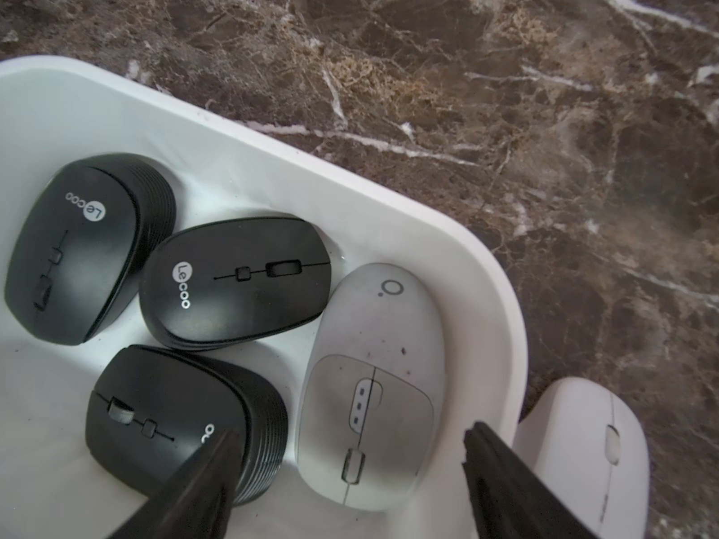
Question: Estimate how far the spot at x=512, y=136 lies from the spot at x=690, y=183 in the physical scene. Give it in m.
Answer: Around 0.11 meters, point to point.

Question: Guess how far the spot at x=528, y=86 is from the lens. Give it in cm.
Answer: 20 centimeters or so.

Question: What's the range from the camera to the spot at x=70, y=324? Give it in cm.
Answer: It's 14 centimeters away.

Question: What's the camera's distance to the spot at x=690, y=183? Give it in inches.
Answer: Roughly 8 inches from the viewpoint.

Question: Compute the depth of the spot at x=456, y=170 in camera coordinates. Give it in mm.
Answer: Close to 190 millimeters.

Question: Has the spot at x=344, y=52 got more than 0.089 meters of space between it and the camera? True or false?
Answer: true

